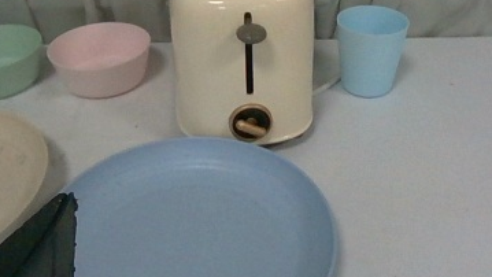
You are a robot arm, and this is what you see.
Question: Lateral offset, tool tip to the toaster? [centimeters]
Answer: left: 0.1

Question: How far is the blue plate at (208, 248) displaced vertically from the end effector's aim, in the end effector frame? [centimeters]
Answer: down: 25.7

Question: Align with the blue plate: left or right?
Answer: left

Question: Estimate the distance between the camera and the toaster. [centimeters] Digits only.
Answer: 45.1

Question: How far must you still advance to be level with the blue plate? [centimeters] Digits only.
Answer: 22.0

